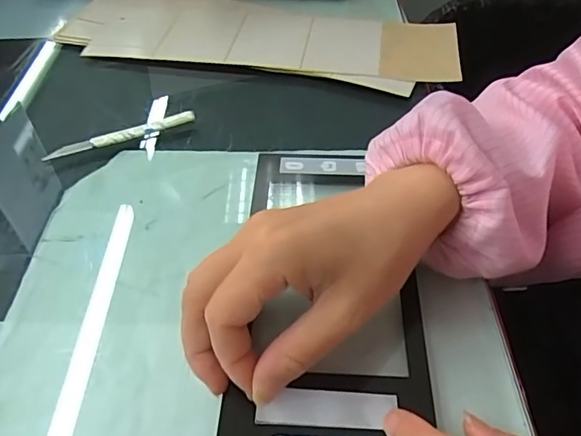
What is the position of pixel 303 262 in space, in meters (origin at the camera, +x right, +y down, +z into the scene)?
(0.006, 0.018, 0.218)

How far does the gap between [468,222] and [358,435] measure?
0.376 feet

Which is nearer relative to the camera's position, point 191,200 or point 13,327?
point 13,327

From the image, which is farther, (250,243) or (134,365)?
(134,365)

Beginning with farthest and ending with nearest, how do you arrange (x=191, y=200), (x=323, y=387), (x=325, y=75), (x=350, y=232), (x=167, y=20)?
(x=167, y=20)
(x=325, y=75)
(x=191, y=200)
(x=323, y=387)
(x=350, y=232)

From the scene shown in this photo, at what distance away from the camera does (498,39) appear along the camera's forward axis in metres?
0.954

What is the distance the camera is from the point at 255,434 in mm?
240

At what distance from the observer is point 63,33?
0.470m

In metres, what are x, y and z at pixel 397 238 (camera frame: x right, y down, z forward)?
(0.049, 0.008, 0.229)

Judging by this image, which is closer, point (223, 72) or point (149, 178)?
point (149, 178)

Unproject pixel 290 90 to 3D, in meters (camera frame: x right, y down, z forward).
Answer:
(0.000, -0.109, 0.413)

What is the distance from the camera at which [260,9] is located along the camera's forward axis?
1.608 feet

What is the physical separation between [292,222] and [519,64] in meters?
0.938

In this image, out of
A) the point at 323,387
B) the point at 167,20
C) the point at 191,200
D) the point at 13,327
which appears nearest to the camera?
the point at 323,387

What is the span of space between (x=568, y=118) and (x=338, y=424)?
23.1 cm

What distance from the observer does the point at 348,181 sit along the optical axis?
0.341 meters

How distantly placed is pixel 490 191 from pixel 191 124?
0.758ft

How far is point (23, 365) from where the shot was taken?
0.272 metres

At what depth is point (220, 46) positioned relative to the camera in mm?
438

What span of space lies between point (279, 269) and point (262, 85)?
0.799ft

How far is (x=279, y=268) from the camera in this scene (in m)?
0.215

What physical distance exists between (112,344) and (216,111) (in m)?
0.196

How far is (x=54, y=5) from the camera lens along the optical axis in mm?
514
